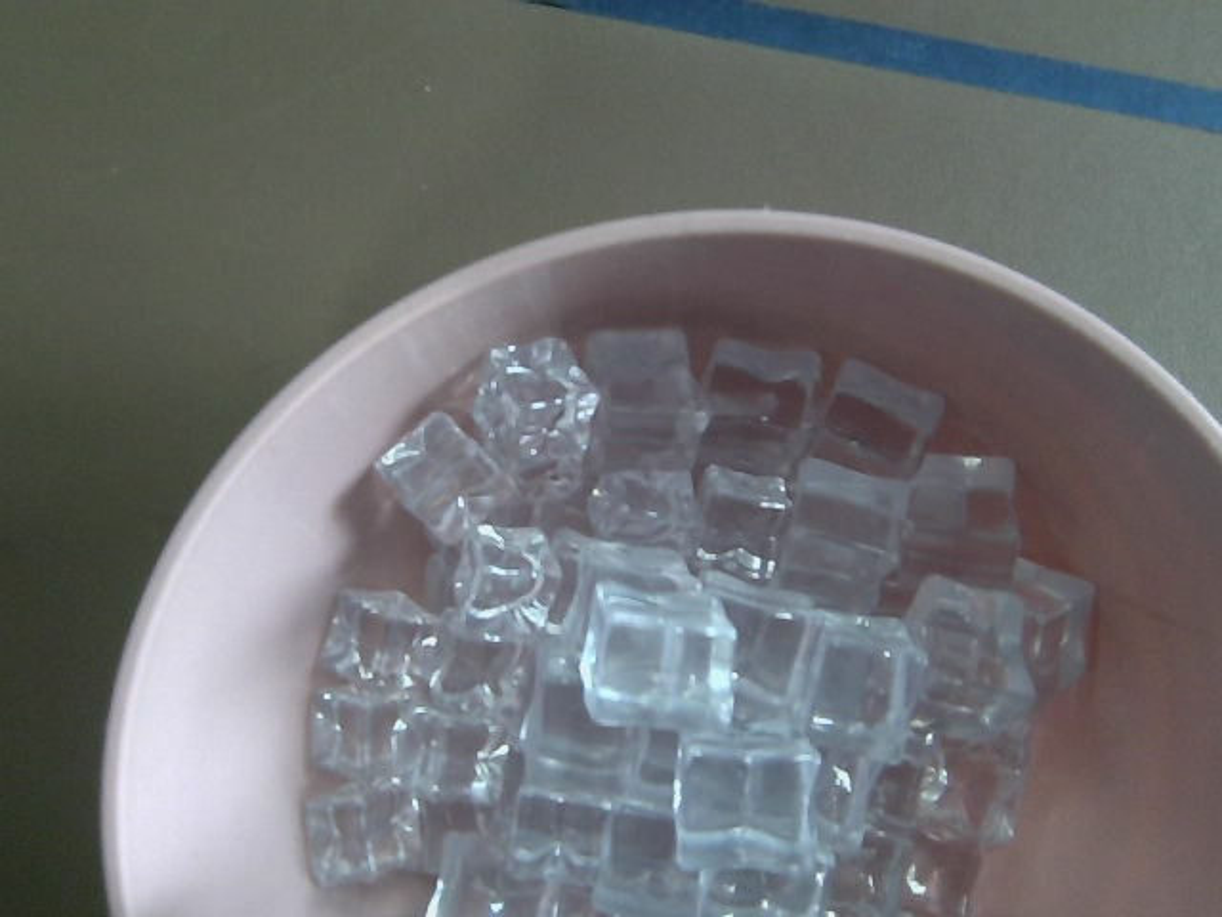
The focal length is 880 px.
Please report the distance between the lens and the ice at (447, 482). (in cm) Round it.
18cm.
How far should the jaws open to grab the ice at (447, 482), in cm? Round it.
2cm.
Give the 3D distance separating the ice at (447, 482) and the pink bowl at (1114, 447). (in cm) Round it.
12cm.
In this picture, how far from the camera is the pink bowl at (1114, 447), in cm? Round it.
15cm.
